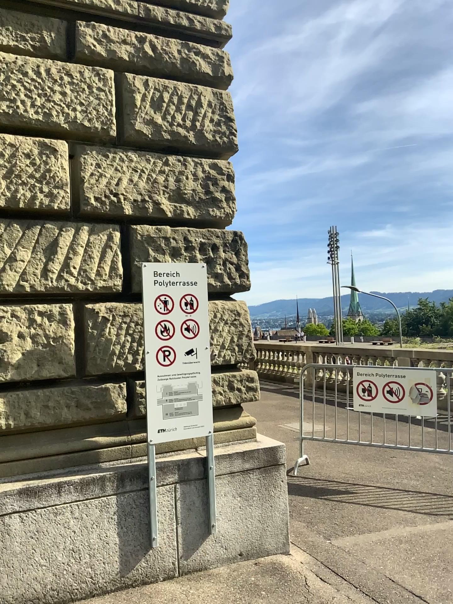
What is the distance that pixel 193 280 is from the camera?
320 centimetres

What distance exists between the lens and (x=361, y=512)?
4105mm

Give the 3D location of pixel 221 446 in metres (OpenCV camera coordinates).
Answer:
(-0.03, 1.01, 3.38)

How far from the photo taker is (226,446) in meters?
3.39

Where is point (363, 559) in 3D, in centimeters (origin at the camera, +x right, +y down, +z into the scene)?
(91, 173, 331)

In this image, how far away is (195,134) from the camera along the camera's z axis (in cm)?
350

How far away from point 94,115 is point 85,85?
19cm

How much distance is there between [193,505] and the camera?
10.3 ft

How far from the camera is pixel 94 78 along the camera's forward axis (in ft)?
10.6

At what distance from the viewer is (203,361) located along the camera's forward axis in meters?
3.19

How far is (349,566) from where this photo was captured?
3227 millimetres

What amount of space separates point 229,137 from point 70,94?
3.58 ft

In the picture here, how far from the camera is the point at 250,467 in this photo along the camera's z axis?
3350mm

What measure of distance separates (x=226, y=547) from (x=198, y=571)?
0.73 feet

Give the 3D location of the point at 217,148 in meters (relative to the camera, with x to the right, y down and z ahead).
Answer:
(-0.06, -1.04, 3.57)
